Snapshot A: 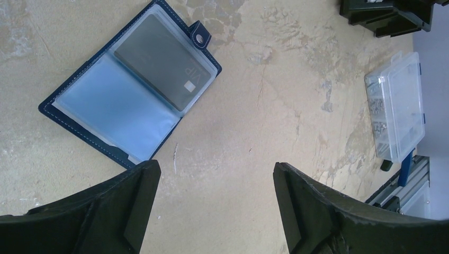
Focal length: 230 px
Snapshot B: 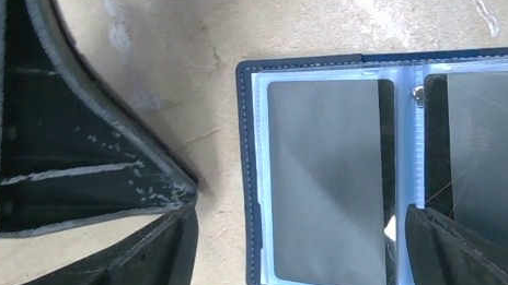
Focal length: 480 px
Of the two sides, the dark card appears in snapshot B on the right.
